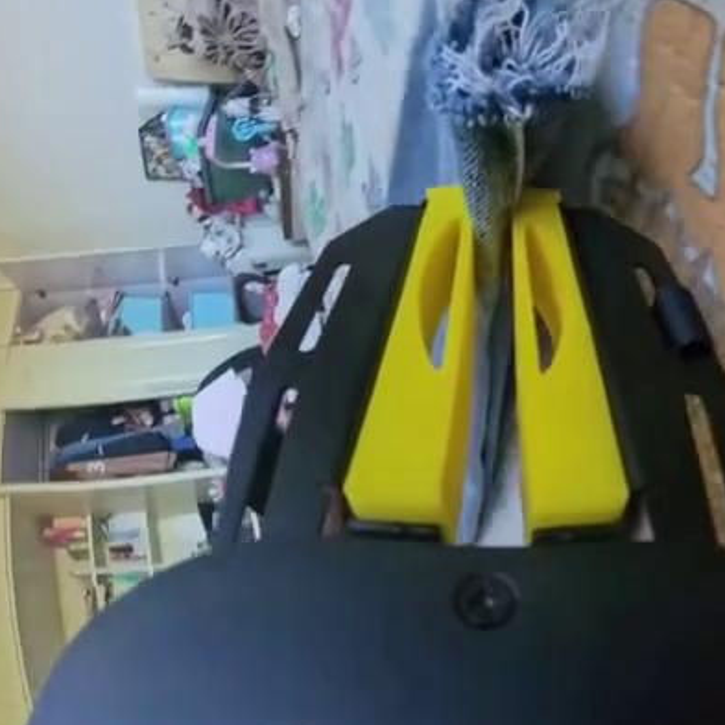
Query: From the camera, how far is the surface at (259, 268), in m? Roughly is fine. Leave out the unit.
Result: 2.1
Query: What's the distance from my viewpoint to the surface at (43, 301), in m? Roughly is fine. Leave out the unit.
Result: 2.9
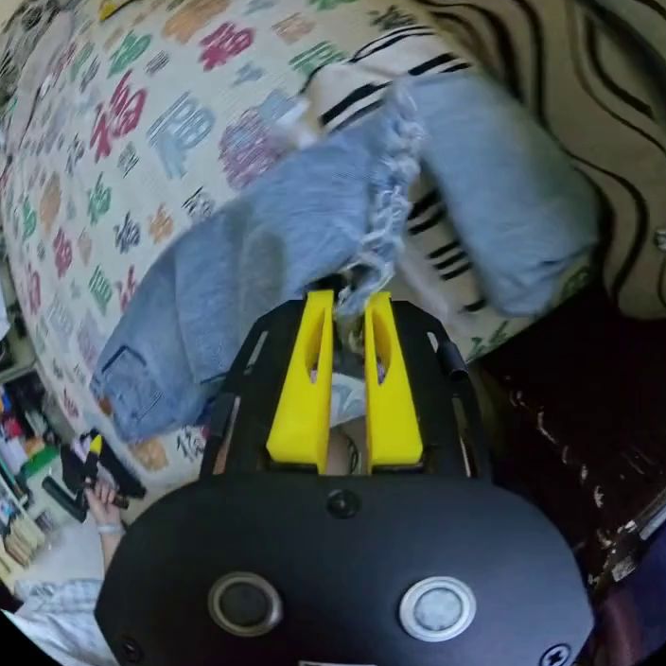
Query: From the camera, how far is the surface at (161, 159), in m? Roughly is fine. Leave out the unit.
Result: 0.3
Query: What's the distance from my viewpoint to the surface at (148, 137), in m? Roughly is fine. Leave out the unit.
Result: 0.3
